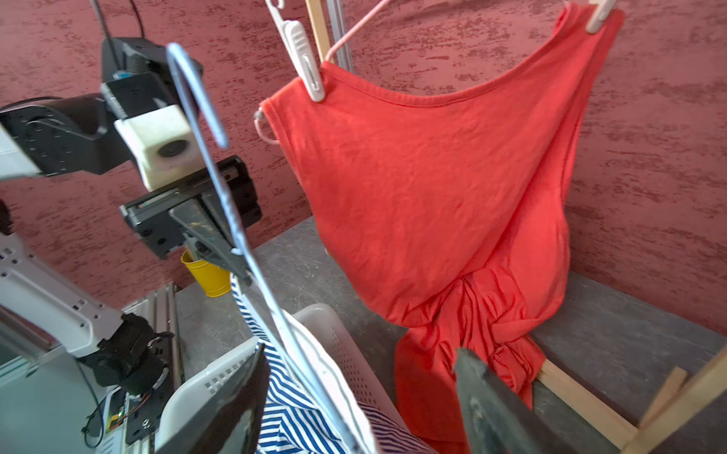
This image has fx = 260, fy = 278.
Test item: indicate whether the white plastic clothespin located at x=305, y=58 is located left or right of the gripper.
Left, I think.
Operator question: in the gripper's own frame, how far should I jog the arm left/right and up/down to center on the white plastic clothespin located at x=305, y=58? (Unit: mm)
Move 46 mm to the left and 107 mm up.
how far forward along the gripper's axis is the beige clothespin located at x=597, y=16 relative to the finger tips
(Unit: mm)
Still 260 mm.
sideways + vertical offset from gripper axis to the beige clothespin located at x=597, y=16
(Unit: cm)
To center the beige clothespin located at x=597, y=16 on the tool axis, the gripper moves 24.2 cm to the right and 14.8 cm up.
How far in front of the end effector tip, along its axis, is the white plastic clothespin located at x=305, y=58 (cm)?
About 18.2 cm, forward only.
